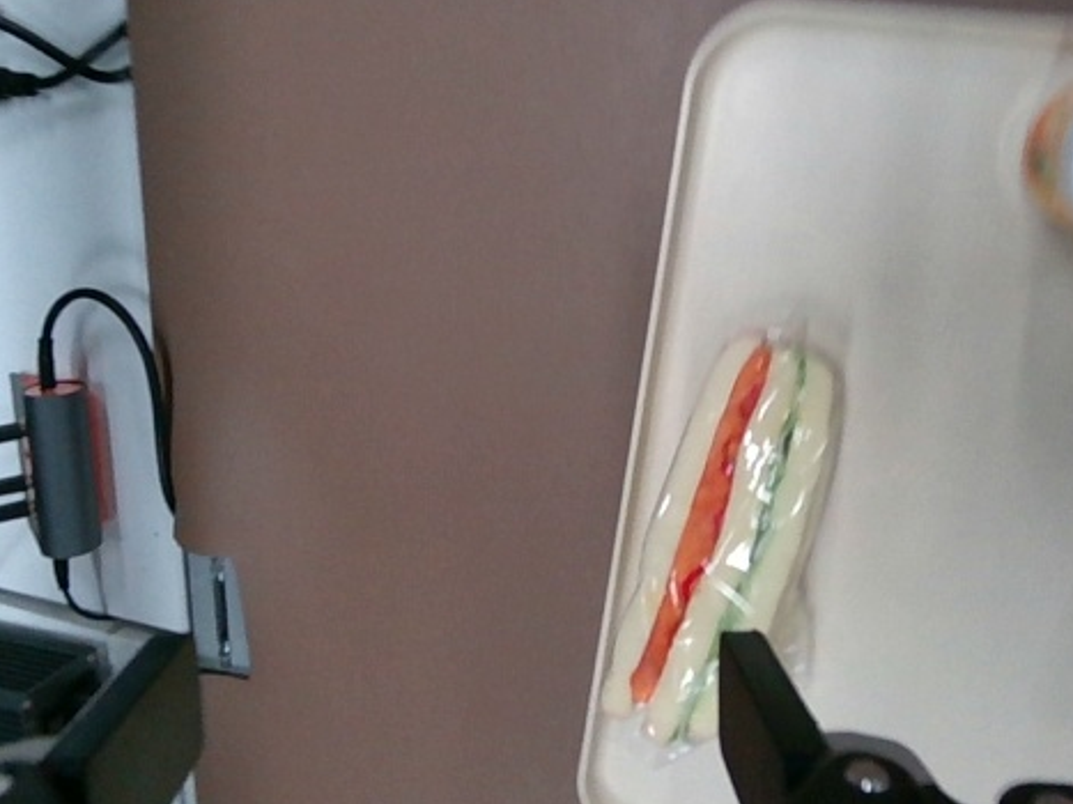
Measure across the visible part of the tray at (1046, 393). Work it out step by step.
Real size ≈ 28.7 cm
Edge pixels: (904, 744), (946, 12)
Size in the image = √((946 - 904)² + (744 - 12)²) = 733 px
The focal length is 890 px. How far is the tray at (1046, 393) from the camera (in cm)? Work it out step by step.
Distance = focal length · real size / size in the image = 890 · 28.7 / 733 = 34.8 cm
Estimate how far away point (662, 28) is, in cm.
33.8
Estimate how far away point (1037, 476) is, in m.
0.324
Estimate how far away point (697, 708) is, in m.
0.339
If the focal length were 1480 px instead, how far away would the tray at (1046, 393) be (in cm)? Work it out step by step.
Distance = focal length · real size / size in the image = 1480 · 28.7 / 733 = 57.9 cm
